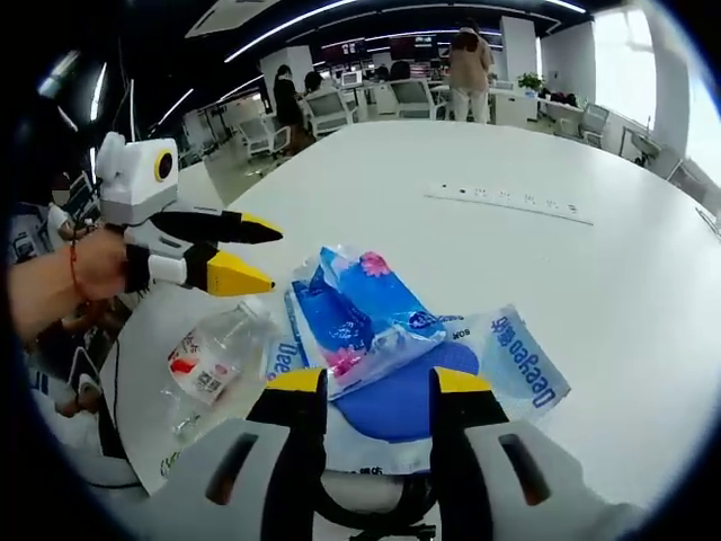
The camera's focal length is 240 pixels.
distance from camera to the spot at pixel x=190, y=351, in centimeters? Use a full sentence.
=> Measured from the camera, the spot at pixel x=190, y=351 is 14.9 centimeters away.
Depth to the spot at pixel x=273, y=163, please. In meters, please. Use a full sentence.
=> In camera coordinates, the spot at pixel x=273, y=163 has a depth of 3.007 meters.
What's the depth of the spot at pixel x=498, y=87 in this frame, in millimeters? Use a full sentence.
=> The spot at pixel x=498, y=87 has a depth from the camera of 2673 millimeters.
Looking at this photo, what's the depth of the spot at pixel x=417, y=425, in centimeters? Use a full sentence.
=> The estimated depth of the spot at pixel x=417, y=425 from the camera is 12.2 centimeters.
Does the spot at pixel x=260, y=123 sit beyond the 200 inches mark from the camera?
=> Nope.
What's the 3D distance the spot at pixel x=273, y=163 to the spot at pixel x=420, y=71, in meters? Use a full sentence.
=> Taking depth into account, the spot at pixel x=273, y=163 and the spot at pixel x=420, y=71 are 2.397 meters apart.
